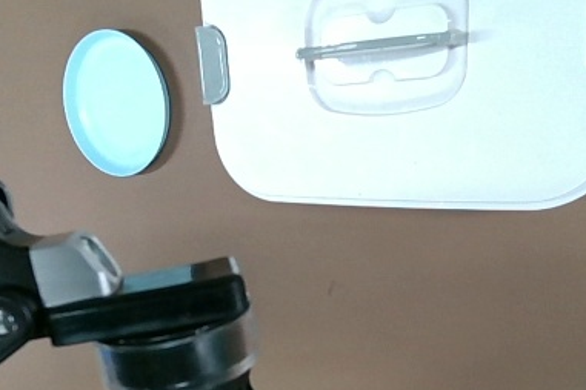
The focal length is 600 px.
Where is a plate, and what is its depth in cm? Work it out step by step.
Pixel: (116, 97)
Endpoints: (116, 31), (116, 175)
Apparent size = 175 − 31 = 144 px
Real size ≈ 18.2 cm
Distance from the camera = focal length × real size / apparent size = 600 × 18.2 / 144 = 75.8 cm
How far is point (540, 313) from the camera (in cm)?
57.9
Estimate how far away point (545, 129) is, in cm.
38.9
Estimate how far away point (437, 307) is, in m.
0.634
